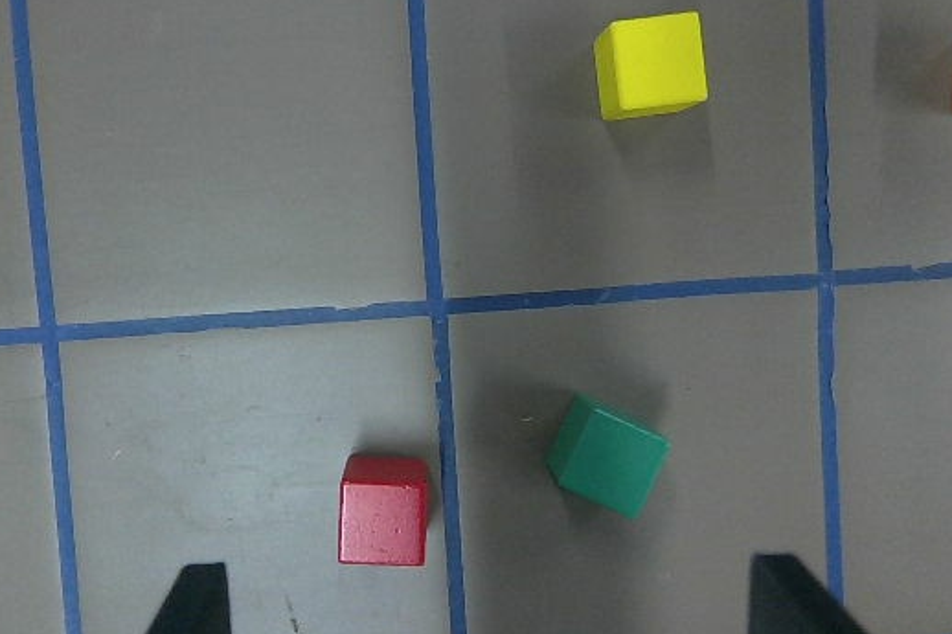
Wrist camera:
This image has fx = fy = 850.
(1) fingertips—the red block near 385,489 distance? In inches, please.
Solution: 12.8
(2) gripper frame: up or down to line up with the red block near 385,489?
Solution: down
